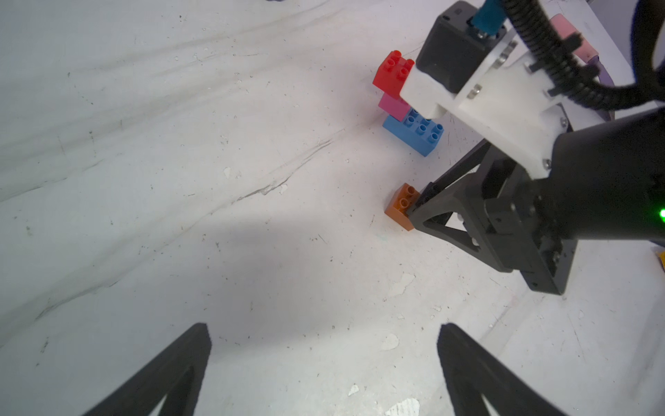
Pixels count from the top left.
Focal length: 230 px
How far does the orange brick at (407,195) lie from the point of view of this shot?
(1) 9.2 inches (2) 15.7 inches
1
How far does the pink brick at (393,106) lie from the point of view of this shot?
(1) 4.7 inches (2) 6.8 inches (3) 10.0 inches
3
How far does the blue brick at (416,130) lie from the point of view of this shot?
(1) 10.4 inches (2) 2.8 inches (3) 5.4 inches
1
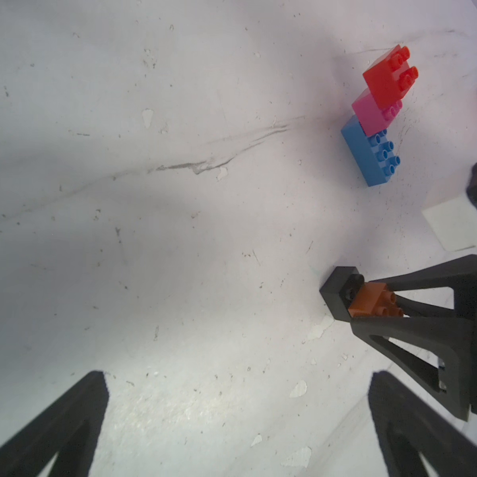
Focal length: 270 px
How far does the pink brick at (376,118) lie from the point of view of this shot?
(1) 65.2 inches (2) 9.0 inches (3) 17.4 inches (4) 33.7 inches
2
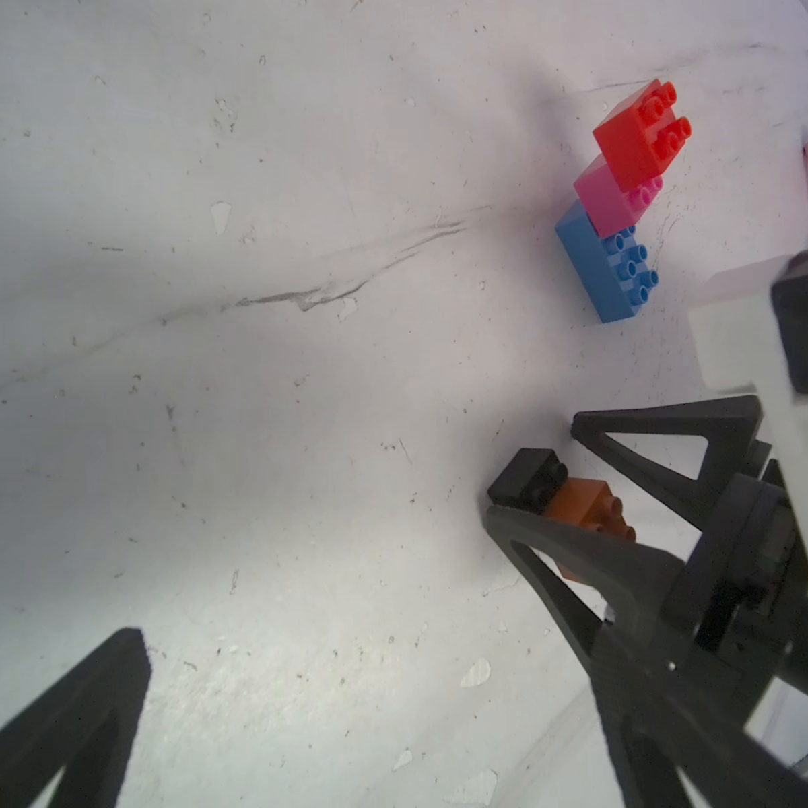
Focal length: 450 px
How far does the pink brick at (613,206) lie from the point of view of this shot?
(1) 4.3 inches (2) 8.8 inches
2
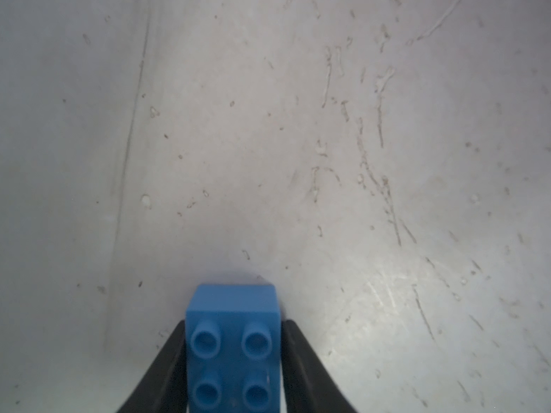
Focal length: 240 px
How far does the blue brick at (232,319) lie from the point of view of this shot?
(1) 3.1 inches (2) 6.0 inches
1
